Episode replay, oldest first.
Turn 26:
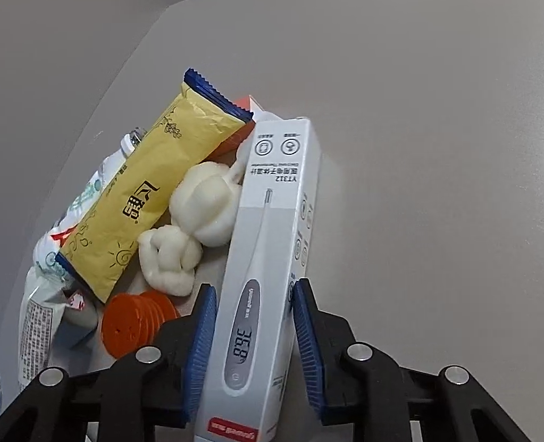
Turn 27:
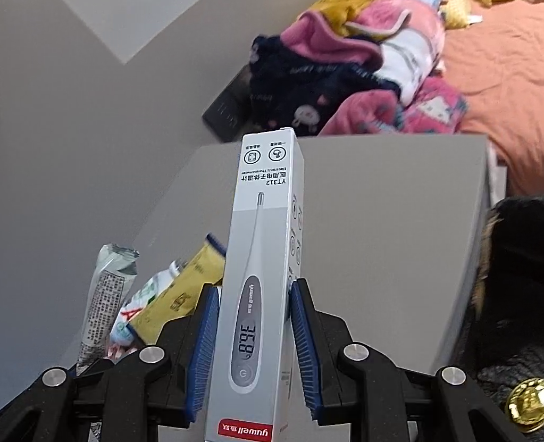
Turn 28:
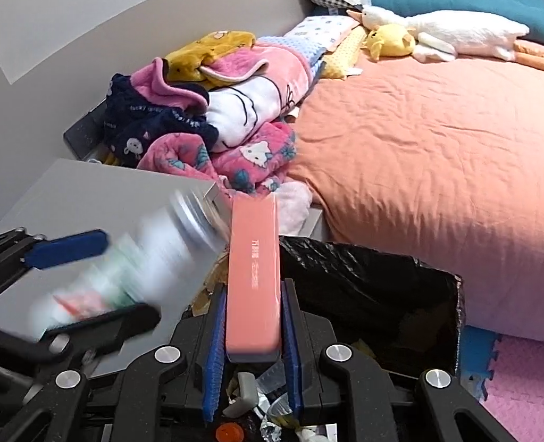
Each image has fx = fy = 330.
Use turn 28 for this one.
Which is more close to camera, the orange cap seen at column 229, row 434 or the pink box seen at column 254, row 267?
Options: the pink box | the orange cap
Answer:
the pink box
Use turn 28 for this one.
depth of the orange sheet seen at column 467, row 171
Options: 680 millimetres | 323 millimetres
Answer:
680 millimetres
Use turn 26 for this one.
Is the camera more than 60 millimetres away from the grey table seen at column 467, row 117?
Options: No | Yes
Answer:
Yes
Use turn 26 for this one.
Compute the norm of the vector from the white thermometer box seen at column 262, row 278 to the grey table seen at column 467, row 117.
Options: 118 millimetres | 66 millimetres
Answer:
118 millimetres
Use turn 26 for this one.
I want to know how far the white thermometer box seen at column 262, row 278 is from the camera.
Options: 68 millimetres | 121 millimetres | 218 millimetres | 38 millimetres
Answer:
121 millimetres
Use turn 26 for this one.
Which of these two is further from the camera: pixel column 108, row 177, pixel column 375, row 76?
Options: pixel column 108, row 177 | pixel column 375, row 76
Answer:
pixel column 108, row 177
